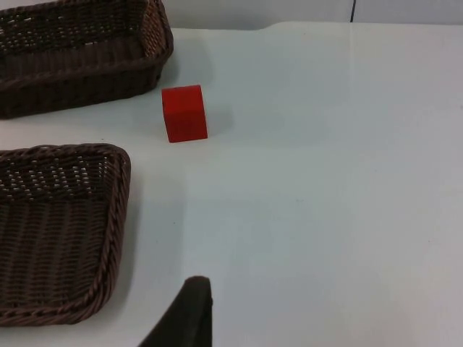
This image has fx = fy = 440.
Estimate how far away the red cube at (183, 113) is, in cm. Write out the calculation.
Real size: about 6.7 cm
Opposite edges: (181, 87), (187, 140)
Apparent size = sqrt((187 - 181)^2 + (140 - 87)^2) = 53 px
Depth = focal length * real size / apparent size = 440 * 6.7 / 53 = 55.6 cm
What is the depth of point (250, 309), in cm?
40.8
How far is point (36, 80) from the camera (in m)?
0.543
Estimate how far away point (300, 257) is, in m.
0.442
